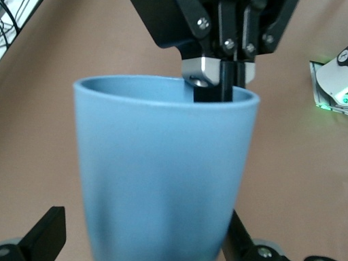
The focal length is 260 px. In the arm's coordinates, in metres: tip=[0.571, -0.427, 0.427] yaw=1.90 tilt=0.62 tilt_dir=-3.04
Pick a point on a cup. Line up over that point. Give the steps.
Cup: at (158, 179)
Spot straight below the gripper: (144, 213)
Offset right in the image ~ -0.001 m
Offset up in the image ~ 0.003 m
Image right, in the arm's axes = (cos(yaw), sin(yaw)) = (cos(1.90), sin(1.90)) = (-0.323, 0.946)
Image up, in the arm's axes = (-sin(yaw), cos(yaw)) = (-0.946, -0.323)
Move = offset right * image right + offset up * image up = -0.001 * (-0.323, 0.946) + 0.003 * (-0.946, -0.323) = (-0.003, -0.002) m
Target = tip + move = (0.571, -0.427) + (-0.003, -0.002) = (0.568, -0.429) m
Length of the move = sqrt((-0.003)**2 + (-0.002)**2) = 0.004 m
Lined up to begin with (within 0.02 m)? 0.004 < 0.02, so yes
